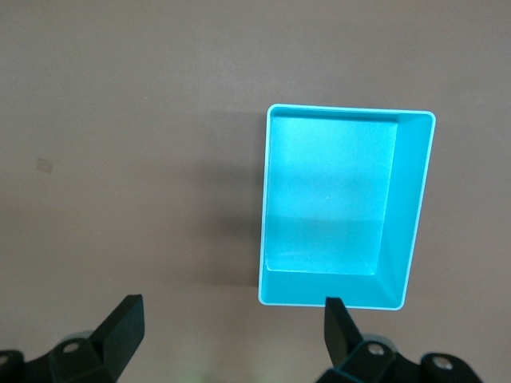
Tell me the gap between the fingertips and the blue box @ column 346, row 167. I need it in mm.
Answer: I estimate 442 mm.
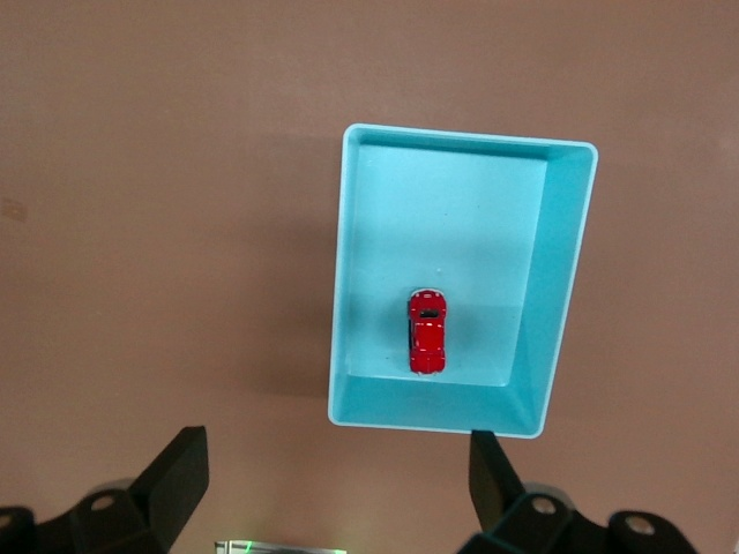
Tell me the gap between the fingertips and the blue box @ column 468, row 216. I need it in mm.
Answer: I estimate 416 mm.
